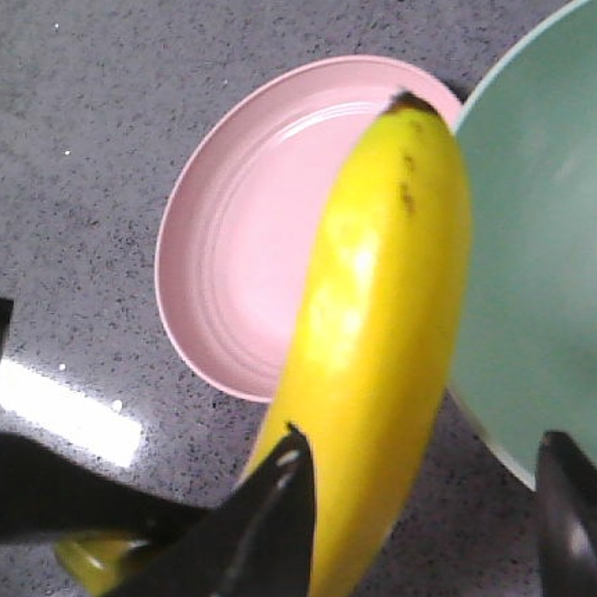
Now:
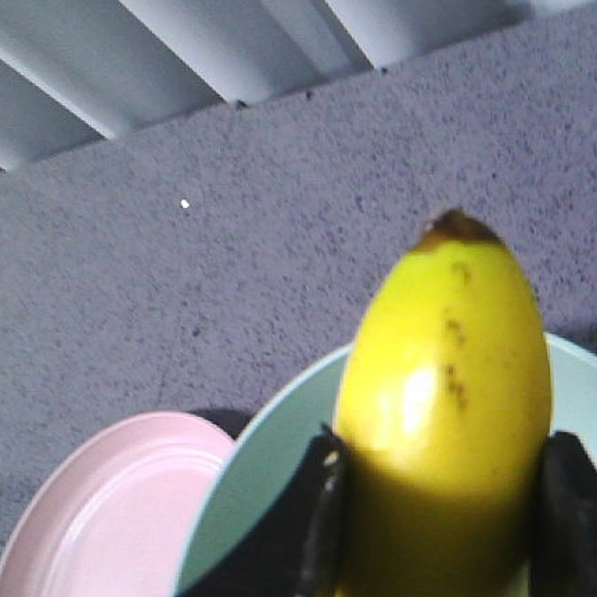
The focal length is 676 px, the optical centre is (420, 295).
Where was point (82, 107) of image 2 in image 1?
out of view
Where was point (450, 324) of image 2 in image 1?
moved
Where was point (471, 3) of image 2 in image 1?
out of view
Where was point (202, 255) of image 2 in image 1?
out of view
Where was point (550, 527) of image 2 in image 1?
on the gripper
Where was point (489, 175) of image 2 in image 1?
out of view
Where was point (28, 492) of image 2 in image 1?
[202, 122]
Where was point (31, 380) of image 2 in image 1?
[210, 20]
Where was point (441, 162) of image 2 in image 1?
out of view
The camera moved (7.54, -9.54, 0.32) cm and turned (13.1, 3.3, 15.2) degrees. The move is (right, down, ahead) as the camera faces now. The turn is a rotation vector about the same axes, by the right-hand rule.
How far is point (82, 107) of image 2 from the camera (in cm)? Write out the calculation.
Same point in image 1: out of view, so can't triangulate
Estimated depth ≈ 57.5 cm
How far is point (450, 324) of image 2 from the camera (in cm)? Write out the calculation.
Same point in image 1: it moved, so can't triangulate
Estimated depth ≈ 9.8 cm
